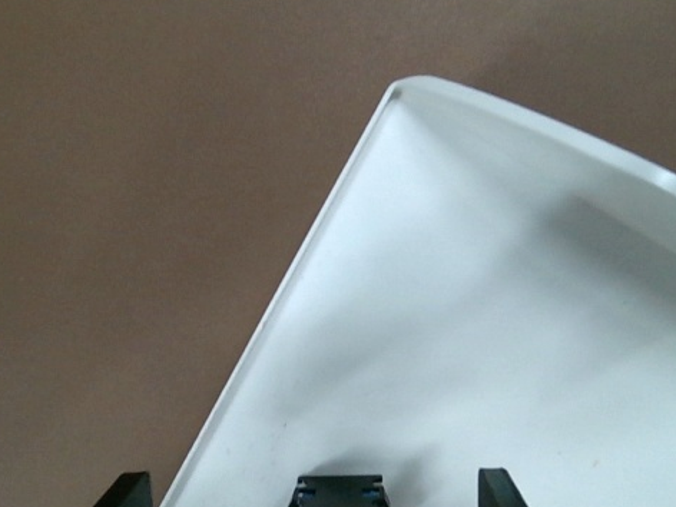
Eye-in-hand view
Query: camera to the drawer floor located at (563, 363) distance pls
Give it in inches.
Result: The camera is 7.8 in from the drawer floor located at (563, 363).
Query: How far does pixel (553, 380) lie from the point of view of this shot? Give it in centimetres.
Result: Approximately 19.9 cm.
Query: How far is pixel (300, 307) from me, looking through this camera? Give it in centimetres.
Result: Close to 19.6 cm.
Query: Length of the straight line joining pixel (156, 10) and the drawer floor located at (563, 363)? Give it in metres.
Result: Close to 0.238 m.
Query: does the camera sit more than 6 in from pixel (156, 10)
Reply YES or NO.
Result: YES
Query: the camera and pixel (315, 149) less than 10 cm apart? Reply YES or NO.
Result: NO
